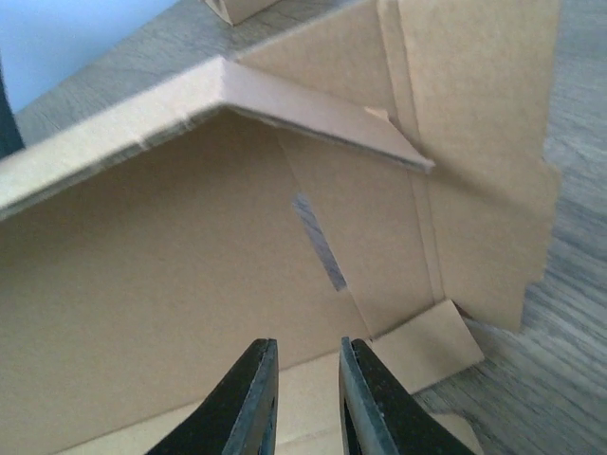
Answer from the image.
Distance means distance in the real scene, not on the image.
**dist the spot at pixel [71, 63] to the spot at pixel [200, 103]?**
About 66.3 cm.

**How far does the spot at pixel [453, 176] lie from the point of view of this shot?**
About 10.5 cm.

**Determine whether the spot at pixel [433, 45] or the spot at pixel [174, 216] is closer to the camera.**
The spot at pixel [433, 45].

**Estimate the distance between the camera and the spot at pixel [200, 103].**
About 5.7 cm.

